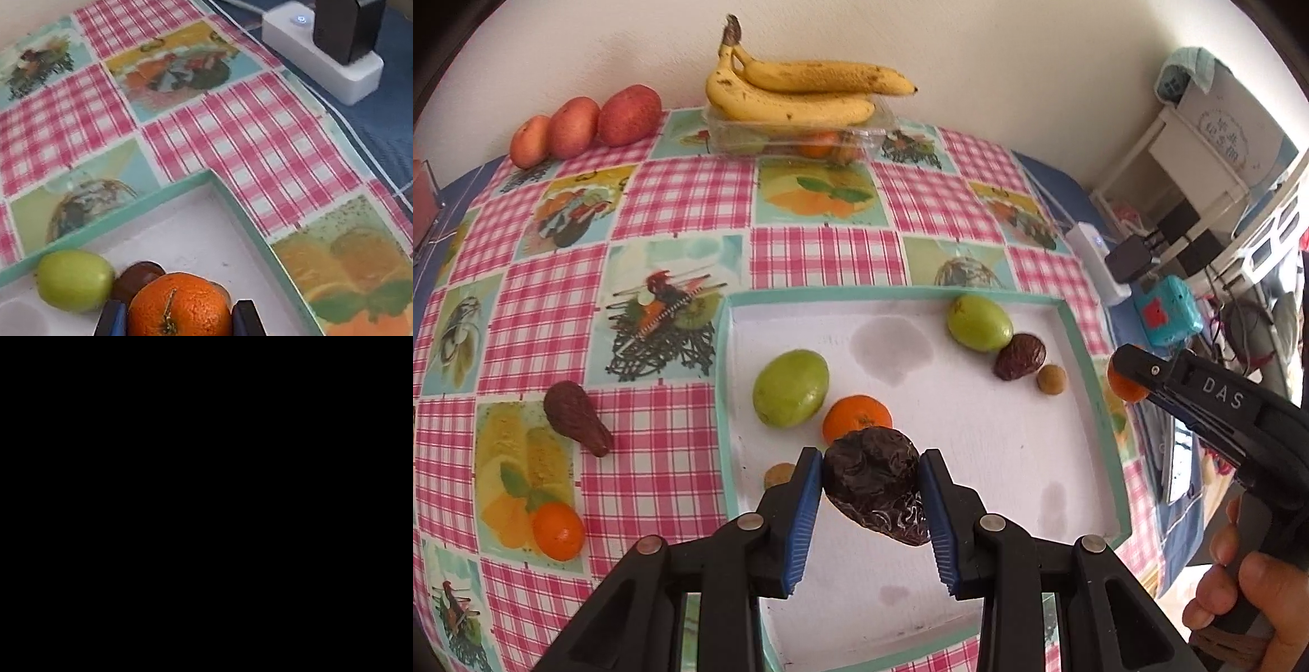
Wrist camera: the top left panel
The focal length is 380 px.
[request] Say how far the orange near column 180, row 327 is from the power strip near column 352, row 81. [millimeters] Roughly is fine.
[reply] around 244 mm
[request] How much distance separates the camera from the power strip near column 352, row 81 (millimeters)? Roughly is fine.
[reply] around 278 mm
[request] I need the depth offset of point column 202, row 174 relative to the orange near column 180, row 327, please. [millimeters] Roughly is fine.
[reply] around 134 mm
